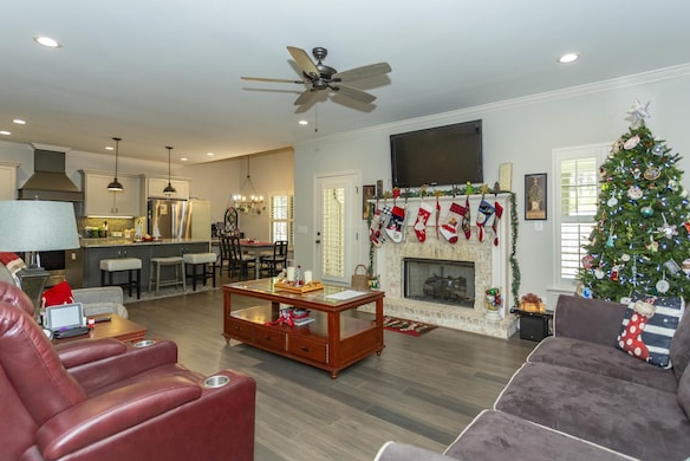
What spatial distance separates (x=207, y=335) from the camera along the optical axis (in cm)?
438

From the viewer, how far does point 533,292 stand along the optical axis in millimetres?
4380

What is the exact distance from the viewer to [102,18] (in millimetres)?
2705

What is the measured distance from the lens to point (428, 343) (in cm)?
406

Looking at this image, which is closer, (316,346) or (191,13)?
(191,13)

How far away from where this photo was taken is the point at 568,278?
4.15 metres

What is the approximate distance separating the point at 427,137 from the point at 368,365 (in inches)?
122

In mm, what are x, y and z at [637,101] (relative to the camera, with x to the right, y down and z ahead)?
(2722, -1204, 3394)

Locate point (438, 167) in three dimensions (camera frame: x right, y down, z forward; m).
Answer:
(1.27, -0.85, 4.99)

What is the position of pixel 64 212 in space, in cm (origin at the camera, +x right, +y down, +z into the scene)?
(-169, -11, 229)

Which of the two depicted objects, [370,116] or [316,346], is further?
[370,116]

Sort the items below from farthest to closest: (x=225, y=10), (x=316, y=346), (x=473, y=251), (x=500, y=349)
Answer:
(x=473, y=251)
(x=500, y=349)
(x=316, y=346)
(x=225, y=10)

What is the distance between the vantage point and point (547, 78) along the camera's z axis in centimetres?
375

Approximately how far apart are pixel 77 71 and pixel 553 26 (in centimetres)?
429

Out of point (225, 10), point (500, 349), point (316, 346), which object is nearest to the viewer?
point (225, 10)

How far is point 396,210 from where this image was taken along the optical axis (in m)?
5.22

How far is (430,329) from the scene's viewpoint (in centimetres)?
456

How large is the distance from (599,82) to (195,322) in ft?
17.9

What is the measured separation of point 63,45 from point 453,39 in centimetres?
323

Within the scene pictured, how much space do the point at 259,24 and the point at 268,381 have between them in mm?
2790

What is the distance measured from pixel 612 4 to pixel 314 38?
211 cm

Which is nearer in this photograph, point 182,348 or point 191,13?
point 191,13

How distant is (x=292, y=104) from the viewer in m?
4.68
